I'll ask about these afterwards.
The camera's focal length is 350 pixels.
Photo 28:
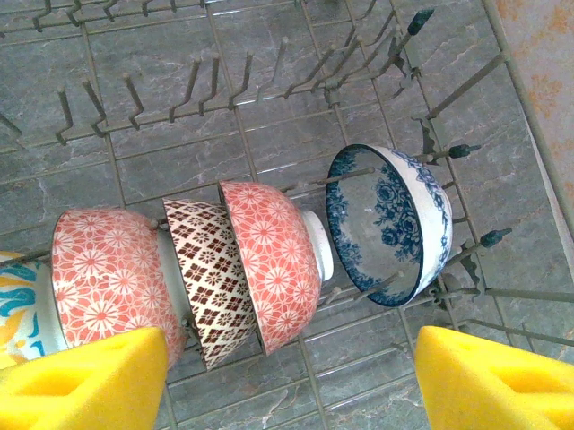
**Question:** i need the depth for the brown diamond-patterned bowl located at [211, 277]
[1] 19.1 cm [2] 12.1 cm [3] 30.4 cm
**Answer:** [1]

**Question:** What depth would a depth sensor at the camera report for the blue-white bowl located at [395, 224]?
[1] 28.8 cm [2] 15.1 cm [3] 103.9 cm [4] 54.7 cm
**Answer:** [1]

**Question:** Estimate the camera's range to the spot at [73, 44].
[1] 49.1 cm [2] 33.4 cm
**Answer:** [2]

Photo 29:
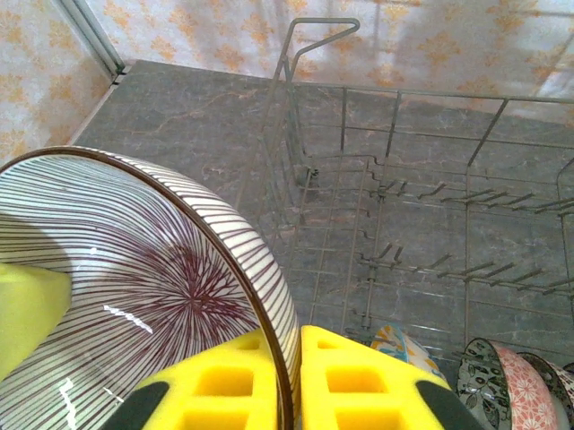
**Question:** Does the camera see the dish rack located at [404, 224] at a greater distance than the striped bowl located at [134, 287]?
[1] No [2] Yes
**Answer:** [2]

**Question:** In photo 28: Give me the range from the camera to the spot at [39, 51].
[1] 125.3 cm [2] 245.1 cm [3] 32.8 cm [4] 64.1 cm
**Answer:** [3]

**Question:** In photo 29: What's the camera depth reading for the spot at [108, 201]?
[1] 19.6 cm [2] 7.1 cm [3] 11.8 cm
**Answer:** [3]

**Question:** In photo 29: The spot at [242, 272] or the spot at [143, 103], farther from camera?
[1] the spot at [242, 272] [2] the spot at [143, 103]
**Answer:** [2]

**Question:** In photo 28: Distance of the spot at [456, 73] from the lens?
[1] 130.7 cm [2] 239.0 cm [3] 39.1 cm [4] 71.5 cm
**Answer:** [3]

